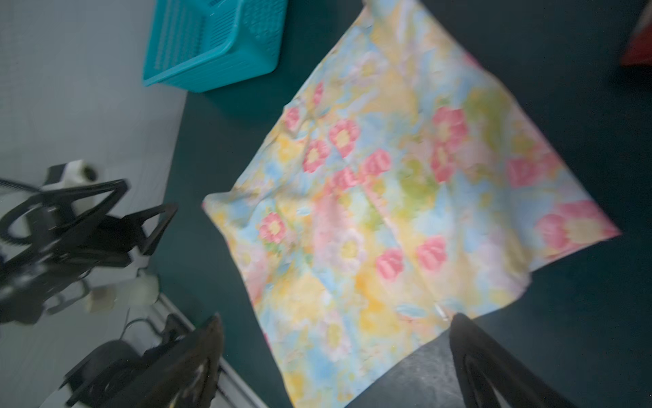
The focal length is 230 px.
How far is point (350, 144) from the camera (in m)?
0.293
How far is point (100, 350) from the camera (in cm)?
33.5
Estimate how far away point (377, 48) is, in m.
0.302
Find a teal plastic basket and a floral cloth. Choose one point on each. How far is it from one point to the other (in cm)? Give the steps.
Teal plastic basket: at (234, 26), depth ≈ 31.9 cm
Floral cloth: at (404, 199), depth ≈ 24.8 cm
Difference across the image ≈ 31.2 cm
Depth difference = 31.9 − 24.8 = 7.1 cm
Distance = √(difference across the image² + depth difference²) = √(31.2² + 7.1²) = 32.0 cm
